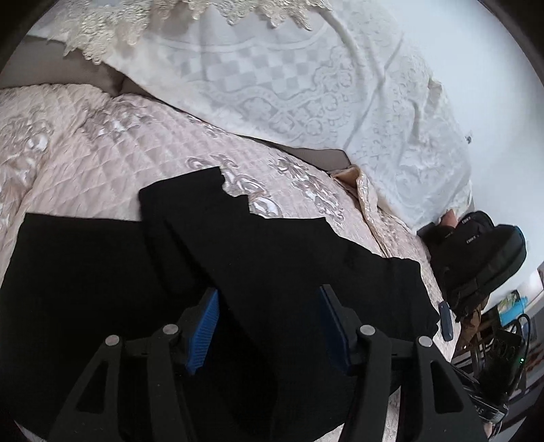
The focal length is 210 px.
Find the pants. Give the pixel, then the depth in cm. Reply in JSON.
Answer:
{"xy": [272, 258], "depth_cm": 18.5}

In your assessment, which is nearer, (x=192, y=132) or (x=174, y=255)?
(x=174, y=255)

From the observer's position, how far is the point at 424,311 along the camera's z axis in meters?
0.297

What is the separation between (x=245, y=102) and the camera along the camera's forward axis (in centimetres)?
30.3

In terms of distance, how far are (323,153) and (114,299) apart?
44.5cm

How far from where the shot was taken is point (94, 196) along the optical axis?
0.432ft

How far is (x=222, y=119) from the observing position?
0.313 meters

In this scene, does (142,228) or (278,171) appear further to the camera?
(278,171)

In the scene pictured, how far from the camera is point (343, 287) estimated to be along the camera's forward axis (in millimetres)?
215

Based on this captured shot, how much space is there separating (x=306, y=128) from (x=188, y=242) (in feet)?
1.095

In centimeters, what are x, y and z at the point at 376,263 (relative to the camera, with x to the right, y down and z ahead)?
(17.0, 4.5, 29.5)

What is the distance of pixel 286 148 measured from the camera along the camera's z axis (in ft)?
1.304

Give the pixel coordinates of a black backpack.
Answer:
[476, 252]

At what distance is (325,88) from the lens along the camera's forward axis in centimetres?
32.6

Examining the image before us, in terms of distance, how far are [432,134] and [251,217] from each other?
2.352ft

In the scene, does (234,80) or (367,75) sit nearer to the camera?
(234,80)

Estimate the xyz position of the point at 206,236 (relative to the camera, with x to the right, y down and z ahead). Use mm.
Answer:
(-49, 2, 161)

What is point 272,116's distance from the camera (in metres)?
0.335

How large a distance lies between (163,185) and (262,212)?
0.372ft
